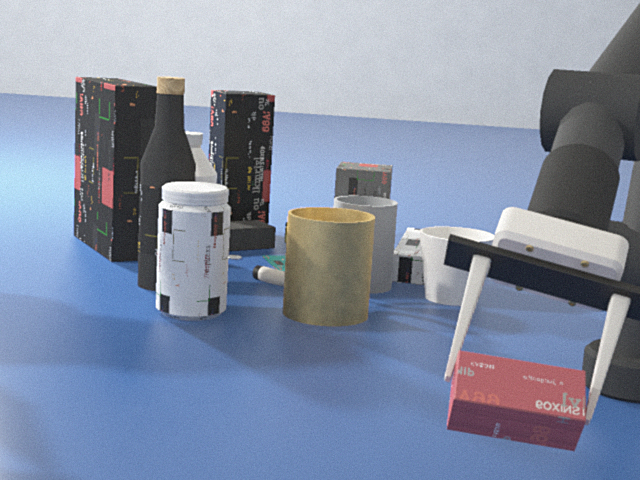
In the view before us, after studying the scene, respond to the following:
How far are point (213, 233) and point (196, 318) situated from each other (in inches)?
3.43

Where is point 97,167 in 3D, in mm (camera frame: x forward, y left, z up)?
(1283, 277, 90)

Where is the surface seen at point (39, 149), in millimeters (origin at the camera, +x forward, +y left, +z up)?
(2289, 623, 201)

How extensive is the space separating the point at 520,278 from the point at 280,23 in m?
3.25

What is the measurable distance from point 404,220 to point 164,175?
64.5cm

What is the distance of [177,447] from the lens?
71.2cm

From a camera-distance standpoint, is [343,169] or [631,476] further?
[343,169]

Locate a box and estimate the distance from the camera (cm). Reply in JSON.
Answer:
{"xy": [517, 400], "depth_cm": 55.3}

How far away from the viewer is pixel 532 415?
0.55 metres

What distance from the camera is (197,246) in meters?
1.00

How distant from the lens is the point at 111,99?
1223 mm

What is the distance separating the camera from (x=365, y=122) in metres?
3.58

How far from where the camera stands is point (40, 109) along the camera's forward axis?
10.828 feet

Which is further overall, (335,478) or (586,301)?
(335,478)

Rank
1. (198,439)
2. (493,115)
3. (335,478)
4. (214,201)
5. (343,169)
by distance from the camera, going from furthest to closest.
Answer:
(493,115) > (343,169) > (214,201) > (198,439) > (335,478)

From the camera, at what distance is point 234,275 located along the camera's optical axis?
1223 mm

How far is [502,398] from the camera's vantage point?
0.55m

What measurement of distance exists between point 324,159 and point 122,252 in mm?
1220
